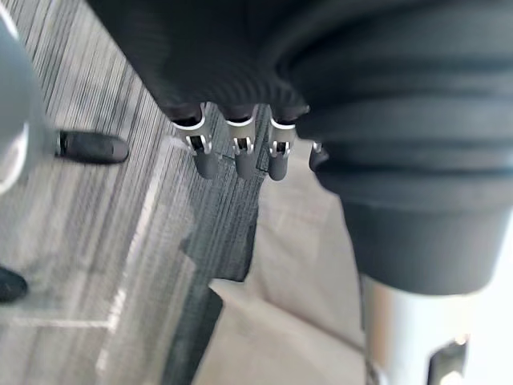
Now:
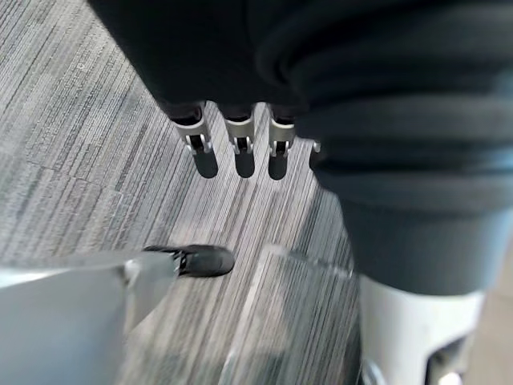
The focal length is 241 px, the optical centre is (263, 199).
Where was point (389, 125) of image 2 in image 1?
on the gripper
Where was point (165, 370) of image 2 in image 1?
[66, 251]
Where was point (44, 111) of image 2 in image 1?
out of view
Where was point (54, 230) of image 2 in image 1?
out of view
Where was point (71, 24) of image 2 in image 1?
out of view
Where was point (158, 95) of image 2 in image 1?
on the gripper
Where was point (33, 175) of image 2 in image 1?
out of view
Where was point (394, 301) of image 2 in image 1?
on the gripper
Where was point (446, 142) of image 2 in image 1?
on the gripper
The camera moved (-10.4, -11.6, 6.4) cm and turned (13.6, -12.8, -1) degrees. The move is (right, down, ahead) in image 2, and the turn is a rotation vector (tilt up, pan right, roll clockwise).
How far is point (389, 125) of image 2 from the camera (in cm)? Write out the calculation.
Match in image 1: it moves with the camera, so can't triangulate
Estimated depth ≈ 5.0 cm
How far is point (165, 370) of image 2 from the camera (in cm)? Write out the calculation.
Match in image 1: (66, 251)
Lens distortion: small
Without the rotation = (66, 251) rotated by (-13.6, 12.8, 1) degrees = (131, 300)
Disparity in y = 300 - 370 = -70 px
Pixels from centre = 300 - 199 = 101 px
Depth = (focal length · move down - pixels from centre · move ahead) / disparity = (241 · (-11.6) - 101 · 6.4) / (-70) = (-2795.6 - 646.4) / (-70) = -3442 / (-70) = 49.2 cm
